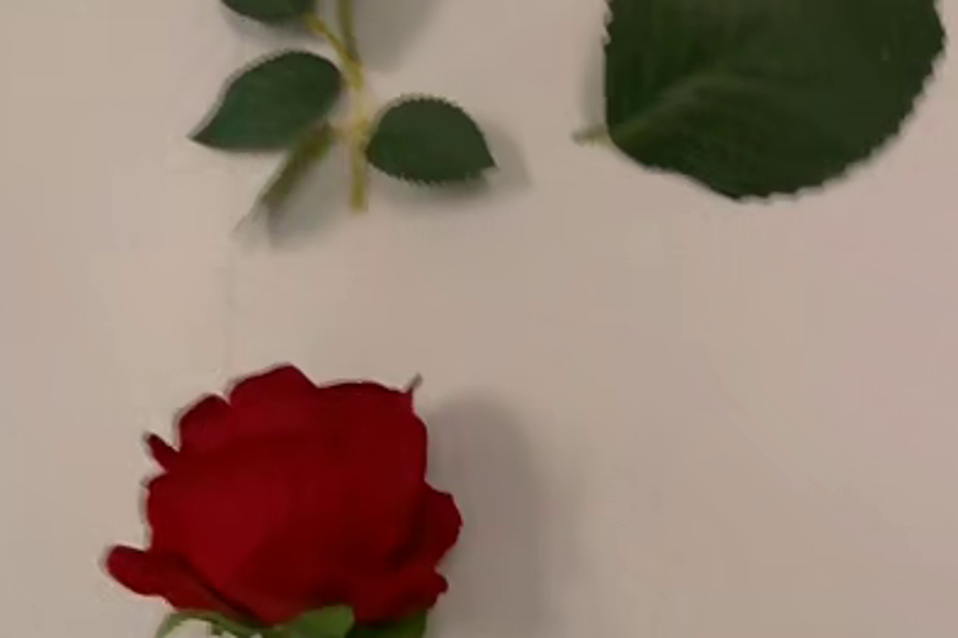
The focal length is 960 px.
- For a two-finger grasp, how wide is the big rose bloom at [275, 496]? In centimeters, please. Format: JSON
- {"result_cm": 7.4}
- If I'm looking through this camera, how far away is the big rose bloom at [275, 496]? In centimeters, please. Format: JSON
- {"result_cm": 22.0}
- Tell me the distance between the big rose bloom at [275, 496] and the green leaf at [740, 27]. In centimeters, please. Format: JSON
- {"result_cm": 16.8}
